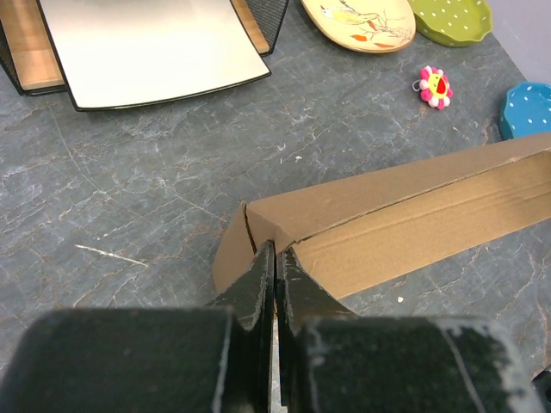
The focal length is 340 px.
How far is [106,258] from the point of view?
316 mm

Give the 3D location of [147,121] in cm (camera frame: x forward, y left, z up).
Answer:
(37.7, 14.9, 9.6)

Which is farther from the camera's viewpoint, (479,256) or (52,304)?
(479,256)

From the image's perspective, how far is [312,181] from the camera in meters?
0.408

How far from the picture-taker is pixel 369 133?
459 mm

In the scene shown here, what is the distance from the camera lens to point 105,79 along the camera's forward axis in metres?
0.344

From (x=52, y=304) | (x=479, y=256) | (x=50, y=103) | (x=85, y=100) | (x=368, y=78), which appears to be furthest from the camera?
(x=368, y=78)

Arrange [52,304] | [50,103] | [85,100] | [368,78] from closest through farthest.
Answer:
1. [52,304]
2. [85,100]
3. [50,103]
4. [368,78]

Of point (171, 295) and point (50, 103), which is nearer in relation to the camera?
point (171, 295)

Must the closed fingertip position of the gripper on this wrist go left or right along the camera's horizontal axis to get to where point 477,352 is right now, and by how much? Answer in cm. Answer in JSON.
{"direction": "right", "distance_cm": 2.0}

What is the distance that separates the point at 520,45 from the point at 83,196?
766 mm

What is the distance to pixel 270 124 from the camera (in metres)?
0.420

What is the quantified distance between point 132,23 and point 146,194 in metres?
0.205

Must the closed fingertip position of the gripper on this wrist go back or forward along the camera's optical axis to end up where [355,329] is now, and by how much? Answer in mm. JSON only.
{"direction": "back", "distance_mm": 116}

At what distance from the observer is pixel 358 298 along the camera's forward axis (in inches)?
14.54

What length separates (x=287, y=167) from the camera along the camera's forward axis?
0.404 meters

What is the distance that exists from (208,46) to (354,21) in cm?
25.3

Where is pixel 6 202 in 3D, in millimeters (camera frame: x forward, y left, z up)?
(309, 254, 5)

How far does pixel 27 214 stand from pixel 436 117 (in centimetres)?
53.0

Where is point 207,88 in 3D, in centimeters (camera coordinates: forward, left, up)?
(37.4, 8.2, 13.3)

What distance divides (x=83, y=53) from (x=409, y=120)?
419 mm

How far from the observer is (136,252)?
1.065 feet

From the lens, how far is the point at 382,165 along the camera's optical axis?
44.5 cm

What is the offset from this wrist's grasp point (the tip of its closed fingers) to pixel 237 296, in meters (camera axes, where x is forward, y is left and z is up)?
(-0.062, 0.009, -0.004)

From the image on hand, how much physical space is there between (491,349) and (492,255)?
48.7 centimetres

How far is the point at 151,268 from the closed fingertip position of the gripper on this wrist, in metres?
0.217

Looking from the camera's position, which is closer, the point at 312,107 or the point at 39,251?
the point at 39,251
